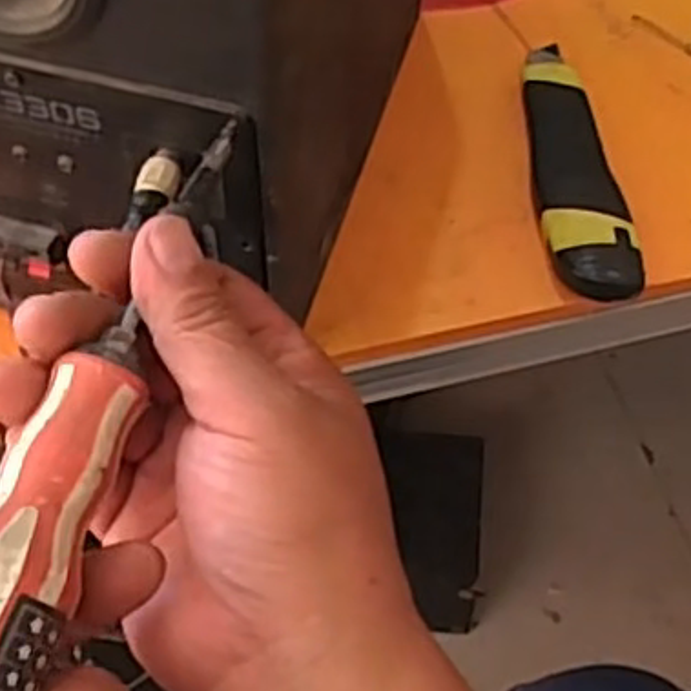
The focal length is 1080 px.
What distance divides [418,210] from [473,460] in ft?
1.442

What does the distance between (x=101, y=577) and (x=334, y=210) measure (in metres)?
0.225

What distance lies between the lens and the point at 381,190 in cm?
49.5

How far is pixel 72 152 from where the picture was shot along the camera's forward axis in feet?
1.194

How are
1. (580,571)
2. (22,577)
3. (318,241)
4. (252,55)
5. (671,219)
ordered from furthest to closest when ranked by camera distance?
(580,571) > (671,219) > (318,241) > (252,55) > (22,577)

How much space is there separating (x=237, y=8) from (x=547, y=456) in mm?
795

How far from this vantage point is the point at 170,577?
28.6 cm

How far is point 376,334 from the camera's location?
0.449 metres

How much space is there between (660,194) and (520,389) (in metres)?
0.595

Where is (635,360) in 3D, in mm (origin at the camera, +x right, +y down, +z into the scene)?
(289, 15, 1060)

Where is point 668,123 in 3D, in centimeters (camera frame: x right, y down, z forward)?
(16.0, -11.0, 52.6)

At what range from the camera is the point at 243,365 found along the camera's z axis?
10.96 inches

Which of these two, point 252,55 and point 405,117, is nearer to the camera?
point 252,55

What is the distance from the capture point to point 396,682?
0.267 metres

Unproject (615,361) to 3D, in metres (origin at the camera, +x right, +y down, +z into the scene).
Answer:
(0.272, 0.017, 1.073)

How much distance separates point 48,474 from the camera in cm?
26.4

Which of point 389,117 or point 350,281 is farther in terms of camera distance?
point 389,117

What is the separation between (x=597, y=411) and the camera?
3.457 feet

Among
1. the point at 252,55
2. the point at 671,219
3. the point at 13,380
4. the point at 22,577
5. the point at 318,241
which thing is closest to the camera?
the point at 22,577

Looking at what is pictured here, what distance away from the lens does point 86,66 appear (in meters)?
0.330

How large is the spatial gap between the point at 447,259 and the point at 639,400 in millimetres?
638

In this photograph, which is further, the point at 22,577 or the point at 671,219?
the point at 671,219

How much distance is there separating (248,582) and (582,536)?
0.765 metres
